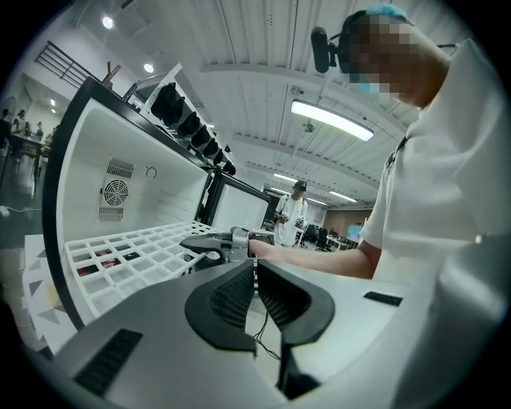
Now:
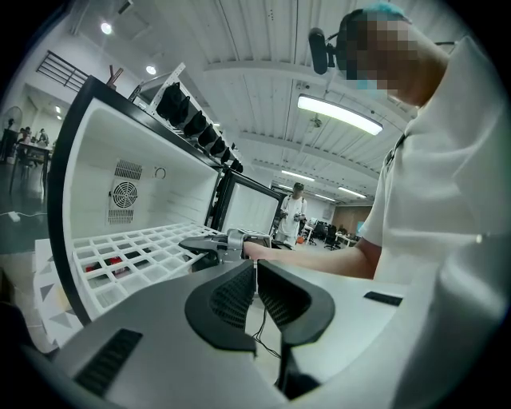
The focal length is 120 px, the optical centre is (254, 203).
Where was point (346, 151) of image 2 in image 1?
[337, 156]
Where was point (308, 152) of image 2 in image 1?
[300, 157]
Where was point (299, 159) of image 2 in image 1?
[291, 163]
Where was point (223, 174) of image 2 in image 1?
[213, 175]
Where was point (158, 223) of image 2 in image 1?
[150, 222]
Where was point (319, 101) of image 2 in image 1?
[313, 107]
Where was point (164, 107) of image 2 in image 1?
[159, 107]
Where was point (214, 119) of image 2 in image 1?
[208, 120]
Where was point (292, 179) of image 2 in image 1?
[284, 182]
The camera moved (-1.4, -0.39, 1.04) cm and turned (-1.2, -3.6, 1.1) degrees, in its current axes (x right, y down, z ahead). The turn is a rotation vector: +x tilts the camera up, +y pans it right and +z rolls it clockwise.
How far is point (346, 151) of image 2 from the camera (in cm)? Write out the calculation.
Match in image 1: (337, 156)
Lens distortion: too large to triangulate
Depth ~ 234.4 cm
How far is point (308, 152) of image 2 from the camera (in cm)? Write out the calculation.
Match in image 1: (300, 157)
Lens distortion: small
With the camera's turn undone = (300, 157) rotated by (1.2, 3.6, -1.1) degrees = (308, 152)
Parallax in x = 308 - 308 = 0 px, too small to triangulate
Depth ~ 280.6 cm
